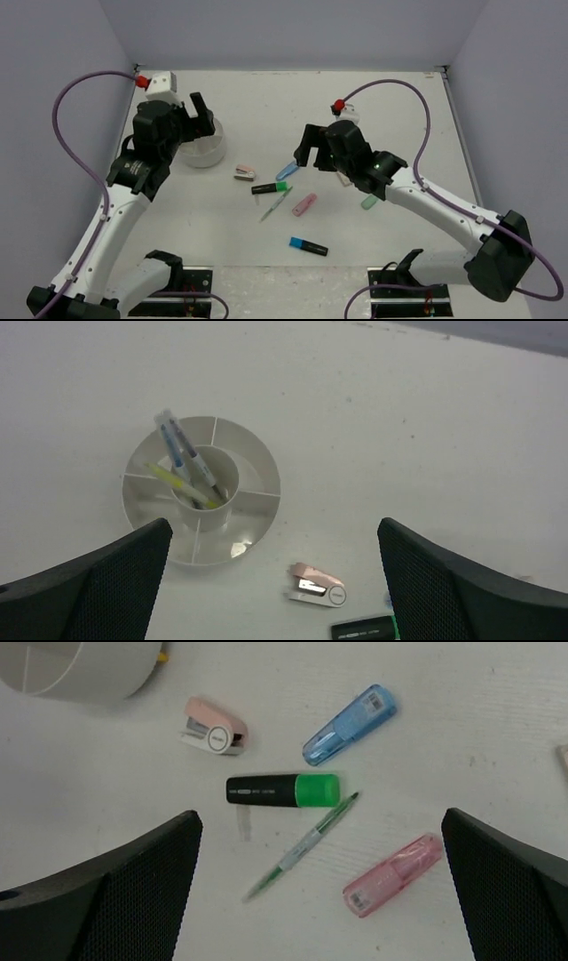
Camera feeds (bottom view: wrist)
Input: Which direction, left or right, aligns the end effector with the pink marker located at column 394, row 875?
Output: right
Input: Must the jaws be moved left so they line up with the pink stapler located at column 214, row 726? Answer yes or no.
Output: Yes
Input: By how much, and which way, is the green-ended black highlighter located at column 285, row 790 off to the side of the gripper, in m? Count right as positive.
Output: -0.032
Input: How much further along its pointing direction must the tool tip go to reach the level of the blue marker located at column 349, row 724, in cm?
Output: 14.2
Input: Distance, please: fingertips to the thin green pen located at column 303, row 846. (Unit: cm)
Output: 19.4
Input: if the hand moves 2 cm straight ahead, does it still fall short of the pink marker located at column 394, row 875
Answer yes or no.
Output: Yes
